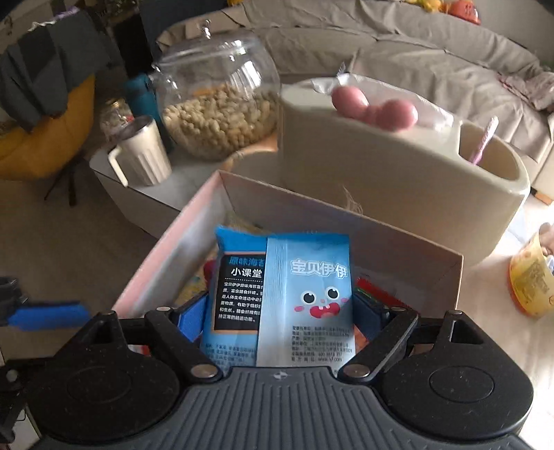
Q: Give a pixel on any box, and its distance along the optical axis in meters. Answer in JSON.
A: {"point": [346, 225], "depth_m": 0.172}
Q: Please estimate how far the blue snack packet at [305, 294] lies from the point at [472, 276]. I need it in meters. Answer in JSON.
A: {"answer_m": 0.187}
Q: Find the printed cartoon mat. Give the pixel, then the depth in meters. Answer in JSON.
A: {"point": null, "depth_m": null}
